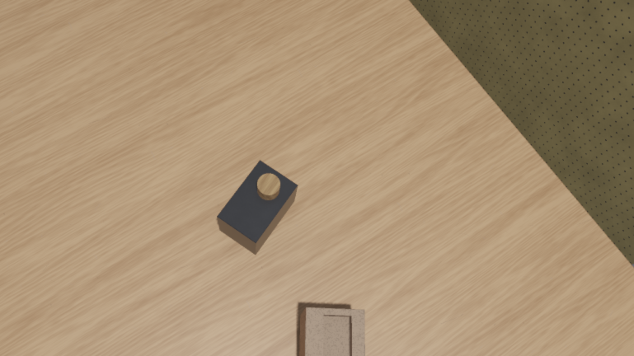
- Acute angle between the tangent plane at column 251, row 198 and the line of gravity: 90°
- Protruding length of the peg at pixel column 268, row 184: 13 millimetres
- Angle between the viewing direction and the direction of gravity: 21°
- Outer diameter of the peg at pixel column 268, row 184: 19 millimetres
